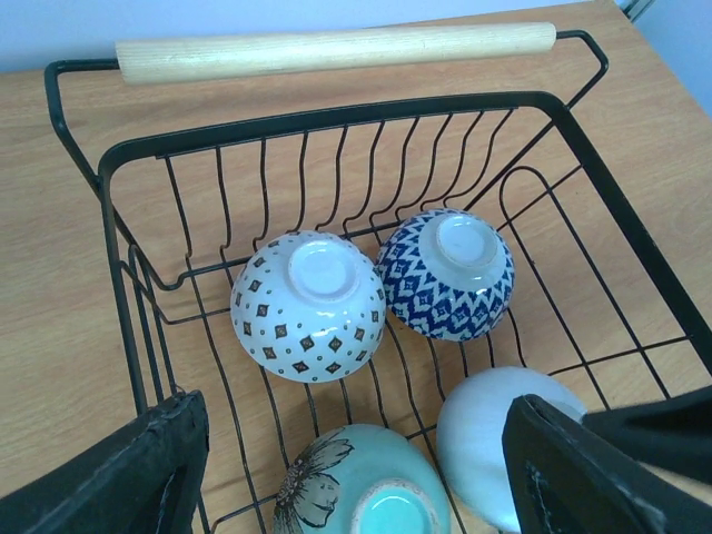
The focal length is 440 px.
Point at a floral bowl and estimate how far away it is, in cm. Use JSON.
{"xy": [359, 481], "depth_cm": 25.3}
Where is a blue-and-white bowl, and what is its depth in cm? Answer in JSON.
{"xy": [446, 264], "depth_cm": 31.8}
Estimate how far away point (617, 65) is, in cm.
62.7
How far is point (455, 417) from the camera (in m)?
0.313
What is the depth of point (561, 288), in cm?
44.1
